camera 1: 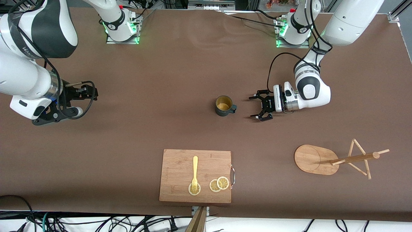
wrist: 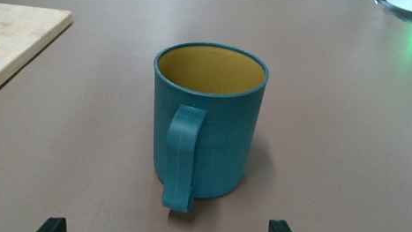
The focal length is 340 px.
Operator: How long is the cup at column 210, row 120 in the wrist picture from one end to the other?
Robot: 119 millimetres
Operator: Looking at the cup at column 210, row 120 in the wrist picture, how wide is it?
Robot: 72 millimetres
